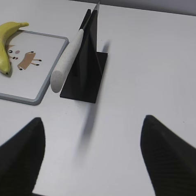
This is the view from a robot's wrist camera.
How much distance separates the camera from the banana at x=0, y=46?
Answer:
around 458 mm
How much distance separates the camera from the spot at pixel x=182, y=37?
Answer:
around 554 mm
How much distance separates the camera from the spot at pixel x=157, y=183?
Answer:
around 101 mm
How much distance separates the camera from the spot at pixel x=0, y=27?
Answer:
around 497 mm
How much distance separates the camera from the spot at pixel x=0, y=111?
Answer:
around 399 mm
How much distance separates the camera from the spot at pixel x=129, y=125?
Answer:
around 389 mm
